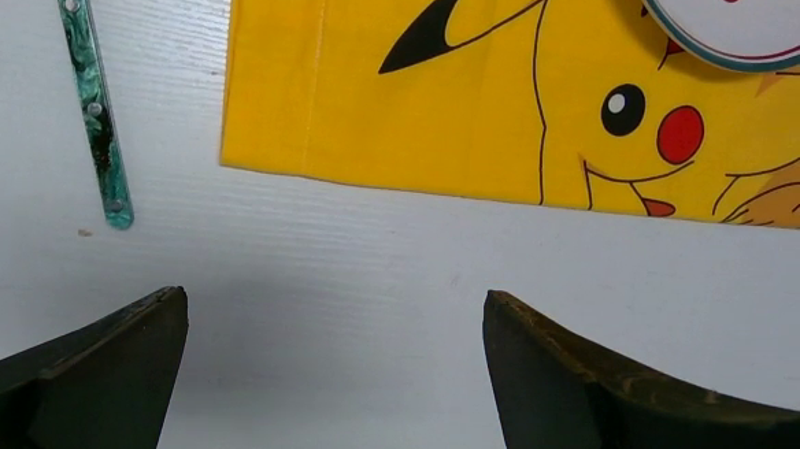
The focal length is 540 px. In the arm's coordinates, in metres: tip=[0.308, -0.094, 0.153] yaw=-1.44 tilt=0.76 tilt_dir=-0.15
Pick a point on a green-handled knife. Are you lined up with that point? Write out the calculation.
Green-handled knife: pixel (91, 86)
Where the gripper would land if lowered straight down: (276, 232)
Offset right in the picture ≈ -0.084 m
Offset up in the picture ≈ 0.073 m
Picture right, in the arm's axes = (cos(yaw), sin(yaw)) = (cos(-1.44), sin(-1.44)) = (0.130, -0.991)
Picture up, in the arm's axes = (-sin(yaw), cos(yaw)) = (0.991, 0.130)
Move = offset right × picture right + offset up × picture up = -0.084 × (0.130, -0.991) + 0.073 × (0.991, 0.130) = (0.061, 0.093) m
New position = tip + move = (0.308, -0.094) + (0.061, 0.093) = (0.369, -0.001) m
Distance to move = √(0.061² + 0.093²) = 0.111 m
Lined up (within 0.02 m)? 0.111 ≥ 0.02, so no
